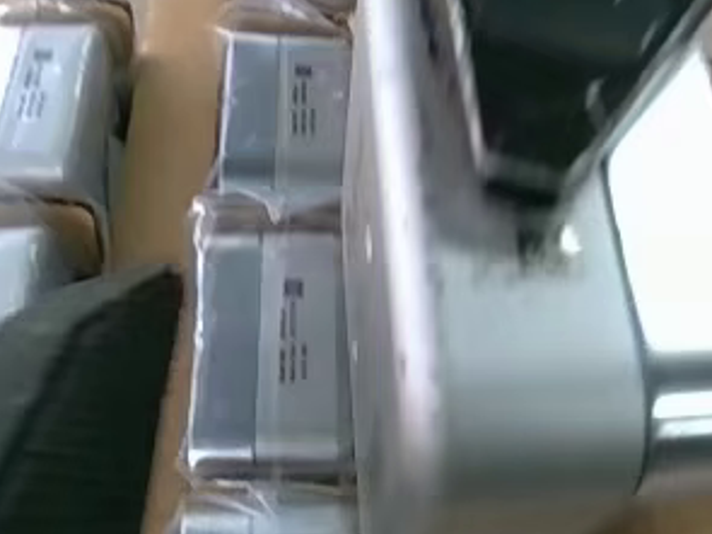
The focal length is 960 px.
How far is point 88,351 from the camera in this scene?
3.01 inches

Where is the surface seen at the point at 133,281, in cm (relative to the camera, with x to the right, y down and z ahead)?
(-2.1, 0.1, 9.3)

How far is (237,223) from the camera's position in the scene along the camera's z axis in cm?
15.3

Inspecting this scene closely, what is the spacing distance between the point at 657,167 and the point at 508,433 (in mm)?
29

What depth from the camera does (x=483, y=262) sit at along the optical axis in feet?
0.23

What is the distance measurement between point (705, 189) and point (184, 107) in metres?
0.12

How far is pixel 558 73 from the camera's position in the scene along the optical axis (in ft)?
0.18

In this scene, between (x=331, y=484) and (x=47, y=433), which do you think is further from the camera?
(x=331, y=484)

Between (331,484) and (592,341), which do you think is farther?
(331,484)

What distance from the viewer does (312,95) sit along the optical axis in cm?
17.3

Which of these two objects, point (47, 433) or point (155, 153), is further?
point (155, 153)

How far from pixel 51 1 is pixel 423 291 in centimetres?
13.9

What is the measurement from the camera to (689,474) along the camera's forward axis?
0.07 meters

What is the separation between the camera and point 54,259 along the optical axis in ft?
0.50

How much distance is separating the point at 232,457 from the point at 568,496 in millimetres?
69

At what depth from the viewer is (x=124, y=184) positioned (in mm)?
175

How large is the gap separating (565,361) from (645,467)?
0.033 ft

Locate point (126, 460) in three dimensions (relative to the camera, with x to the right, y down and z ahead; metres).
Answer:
(-0.020, 0.017, 0.087)

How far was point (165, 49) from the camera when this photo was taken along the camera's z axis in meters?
0.19

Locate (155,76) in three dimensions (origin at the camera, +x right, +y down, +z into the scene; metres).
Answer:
(-0.040, -0.038, 0.190)

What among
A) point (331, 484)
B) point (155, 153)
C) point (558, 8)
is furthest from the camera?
point (155, 153)

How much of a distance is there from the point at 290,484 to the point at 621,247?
2.75 inches

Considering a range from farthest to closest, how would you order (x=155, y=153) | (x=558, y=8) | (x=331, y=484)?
(x=155, y=153) → (x=331, y=484) → (x=558, y=8)
